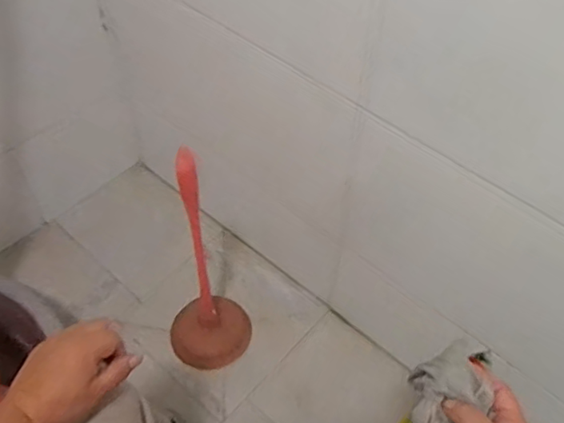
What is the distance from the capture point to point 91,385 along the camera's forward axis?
51.2 centimetres

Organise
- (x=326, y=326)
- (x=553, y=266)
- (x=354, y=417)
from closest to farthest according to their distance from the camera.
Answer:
(x=553, y=266), (x=354, y=417), (x=326, y=326)

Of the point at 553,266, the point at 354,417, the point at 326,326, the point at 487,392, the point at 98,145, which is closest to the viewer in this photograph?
the point at 487,392

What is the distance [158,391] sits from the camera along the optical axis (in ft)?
3.343

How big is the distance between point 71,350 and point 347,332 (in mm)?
631

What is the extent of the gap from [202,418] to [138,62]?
691 millimetres

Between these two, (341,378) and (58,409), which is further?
(341,378)

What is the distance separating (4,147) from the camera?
1.064 metres

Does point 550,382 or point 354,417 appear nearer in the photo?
point 550,382

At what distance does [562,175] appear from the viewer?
2.076 feet

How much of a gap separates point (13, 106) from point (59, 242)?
27.1cm

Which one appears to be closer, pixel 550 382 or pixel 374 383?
pixel 550 382

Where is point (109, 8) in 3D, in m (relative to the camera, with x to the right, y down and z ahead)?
(-0.313, -0.369, 1.053)

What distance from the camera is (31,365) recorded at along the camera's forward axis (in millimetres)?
515

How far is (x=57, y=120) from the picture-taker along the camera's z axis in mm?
1117

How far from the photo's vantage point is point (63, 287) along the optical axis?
109.5cm

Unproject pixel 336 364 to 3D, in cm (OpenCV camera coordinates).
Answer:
(9.7, 27.2, 101.4)

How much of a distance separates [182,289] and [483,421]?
0.740 metres

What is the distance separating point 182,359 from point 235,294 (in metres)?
0.160

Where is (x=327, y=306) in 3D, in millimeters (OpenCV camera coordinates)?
(88, 182, 1091)

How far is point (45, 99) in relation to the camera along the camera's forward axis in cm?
107.7

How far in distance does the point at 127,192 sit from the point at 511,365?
798 mm

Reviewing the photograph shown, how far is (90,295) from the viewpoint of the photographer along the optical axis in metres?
1.091
